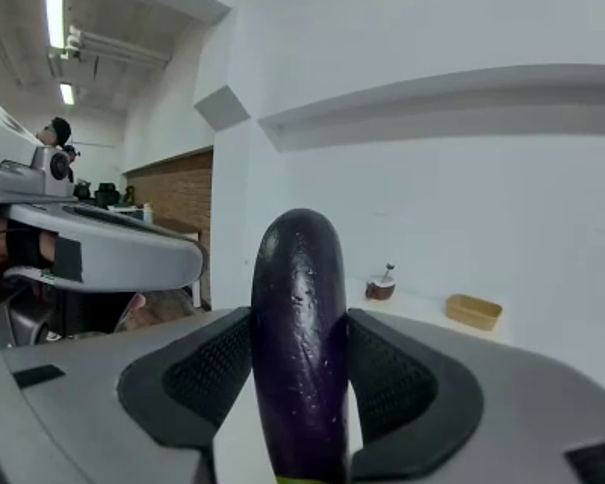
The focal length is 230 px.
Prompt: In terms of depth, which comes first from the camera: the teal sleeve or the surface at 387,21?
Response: Not found.

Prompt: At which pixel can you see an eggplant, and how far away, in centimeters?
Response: 298,342, 10.0 cm

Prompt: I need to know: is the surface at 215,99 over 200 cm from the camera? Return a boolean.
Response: False

